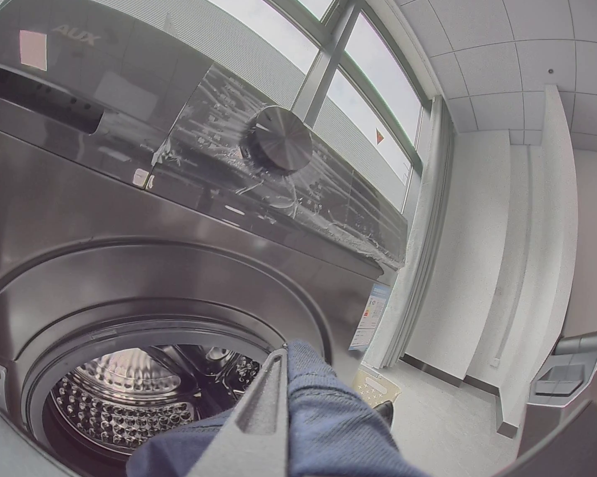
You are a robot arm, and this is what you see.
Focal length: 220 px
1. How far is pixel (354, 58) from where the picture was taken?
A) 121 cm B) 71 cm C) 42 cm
A
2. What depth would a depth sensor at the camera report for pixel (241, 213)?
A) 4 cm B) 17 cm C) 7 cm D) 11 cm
B
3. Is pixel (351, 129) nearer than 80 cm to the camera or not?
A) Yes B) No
B
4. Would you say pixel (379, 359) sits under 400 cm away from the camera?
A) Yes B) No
A
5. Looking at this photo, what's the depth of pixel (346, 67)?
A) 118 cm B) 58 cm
A
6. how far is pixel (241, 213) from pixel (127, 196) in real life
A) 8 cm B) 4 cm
A
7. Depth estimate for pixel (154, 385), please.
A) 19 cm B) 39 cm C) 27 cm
B
